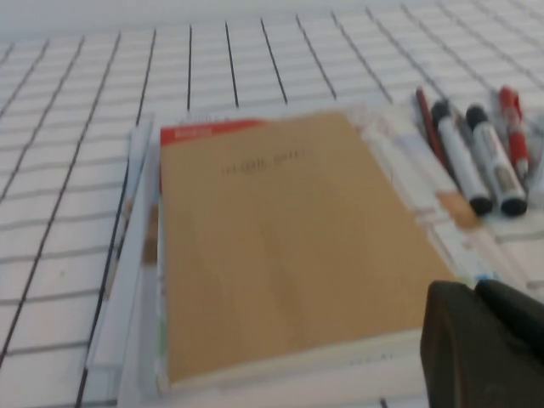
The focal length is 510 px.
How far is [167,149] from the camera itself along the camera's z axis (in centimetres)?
37.9

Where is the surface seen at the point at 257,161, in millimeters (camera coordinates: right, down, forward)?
(-6, -34, 349)

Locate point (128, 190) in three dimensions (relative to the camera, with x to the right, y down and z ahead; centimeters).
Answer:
(-10.5, -1.6, 39.1)

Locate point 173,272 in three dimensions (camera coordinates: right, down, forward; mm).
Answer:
(-50, 32, 274)

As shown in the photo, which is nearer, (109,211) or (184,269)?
(184,269)

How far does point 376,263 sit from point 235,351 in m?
0.086

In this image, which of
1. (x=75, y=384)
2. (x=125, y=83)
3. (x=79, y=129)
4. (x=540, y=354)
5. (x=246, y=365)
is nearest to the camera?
(x=540, y=354)

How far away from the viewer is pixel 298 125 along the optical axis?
1.247 ft

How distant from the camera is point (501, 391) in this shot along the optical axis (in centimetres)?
6.8

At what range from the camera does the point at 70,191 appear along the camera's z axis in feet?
1.317

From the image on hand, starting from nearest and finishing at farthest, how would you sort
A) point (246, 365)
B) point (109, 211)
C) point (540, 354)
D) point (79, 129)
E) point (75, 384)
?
point (540, 354) < point (246, 365) < point (75, 384) < point (109, 211) < point (79, 129)

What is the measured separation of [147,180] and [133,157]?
56mm

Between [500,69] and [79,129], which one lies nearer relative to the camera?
[79,129]

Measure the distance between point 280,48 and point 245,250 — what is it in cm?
40.2

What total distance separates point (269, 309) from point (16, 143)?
34.1cm

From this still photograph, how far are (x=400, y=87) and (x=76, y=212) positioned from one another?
0.323 m

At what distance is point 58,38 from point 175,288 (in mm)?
568

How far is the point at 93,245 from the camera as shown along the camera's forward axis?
346 mm

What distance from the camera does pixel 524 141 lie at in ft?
1.291

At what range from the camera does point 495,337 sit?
0.086m

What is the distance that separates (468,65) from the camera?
1.753 ft

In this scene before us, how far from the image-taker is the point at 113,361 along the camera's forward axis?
0.256 m

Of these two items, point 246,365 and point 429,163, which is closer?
point 246,365
